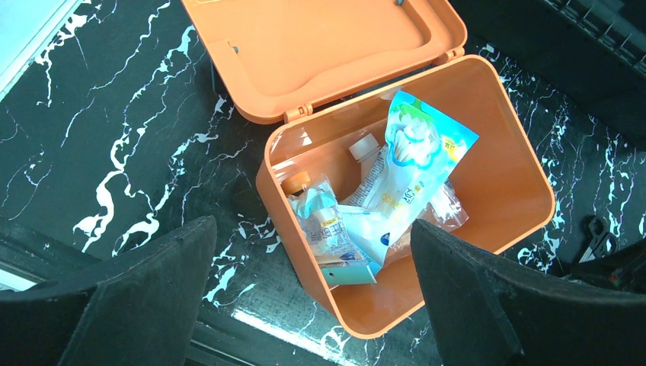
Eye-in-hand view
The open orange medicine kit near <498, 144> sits 24 centimetres from the gripper's fingertips.
